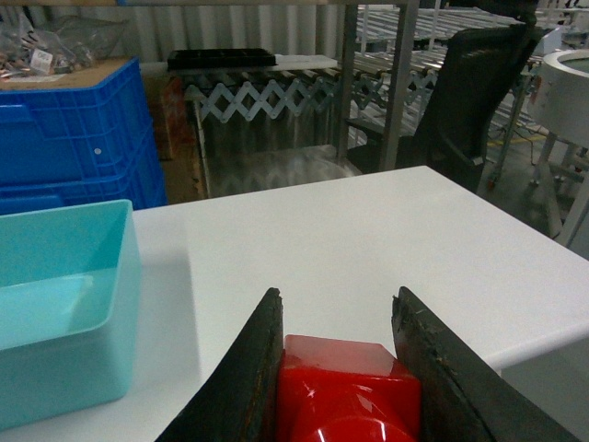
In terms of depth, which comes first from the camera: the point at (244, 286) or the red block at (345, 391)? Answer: the red block at (345, 391)
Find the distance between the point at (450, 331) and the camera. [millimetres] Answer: 83 millimetres
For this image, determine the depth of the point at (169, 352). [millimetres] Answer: 405 millimetres
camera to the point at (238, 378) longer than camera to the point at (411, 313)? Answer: no
